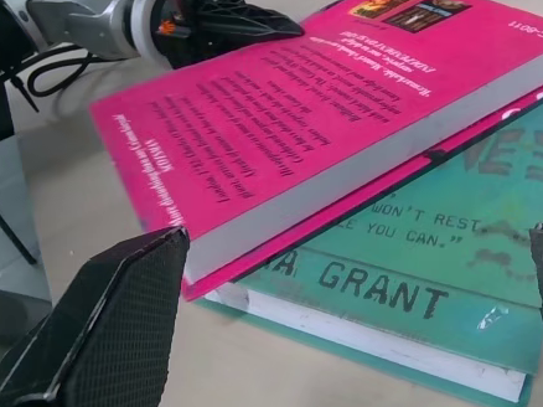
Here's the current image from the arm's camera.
Prompt: Which of the two, pixel [403, 179] or pixel [434, 330], is further from the camera?
Response: pixel [403, 179]

Prompt: Looking at this photo, what's the depth of pixel [119, 390] in cm?
Response: 7.0

Prompt: Taking 10 centimeters as the threshold, is pixel [348, 398] beyond it from the camera?
Response: yep

Prompt: How far does the camera sit from pixel [241, 113] in cm?
Response: 25.9

Prompt: What depth does the camera see pixel [259, 238] at in cm?
Response: 21.3

